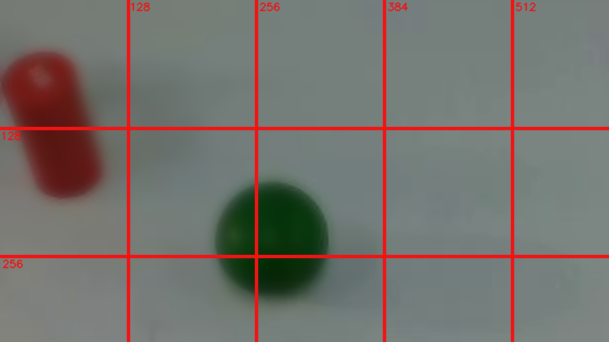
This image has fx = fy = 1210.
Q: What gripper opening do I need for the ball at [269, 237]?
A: 42 millimeters.
